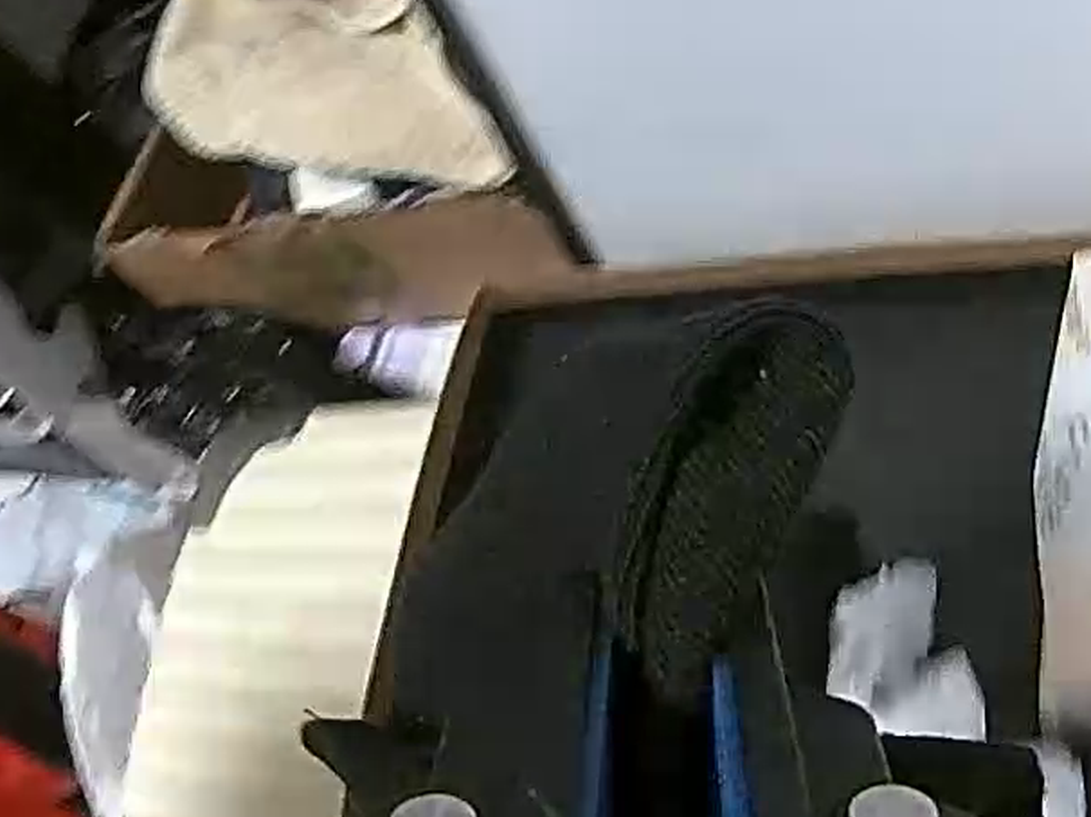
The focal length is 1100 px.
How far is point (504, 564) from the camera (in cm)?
11.0
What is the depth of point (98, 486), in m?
0.693
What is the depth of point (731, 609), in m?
0.104
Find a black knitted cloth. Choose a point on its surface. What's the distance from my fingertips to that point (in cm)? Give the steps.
Where the fingertips would meet: at (666, 629), depth ≈ 12.9 cm
Black knitted cloth: at (746, 488), depth ≈ 10.8 cm
Ahead = object depth - fingertip depth = 10.8 - 12.9 = -2.1 cm
Right of the fingertips ≈ 0.8 cm
Down from the fingertips ≈ -2.0 cm
Total distance = sqrt(ahead^2 + right^2 + down^2) = sqrt((-2.1)^2 + 0.8^2 + (-2.0)^2) = 3.0 cm
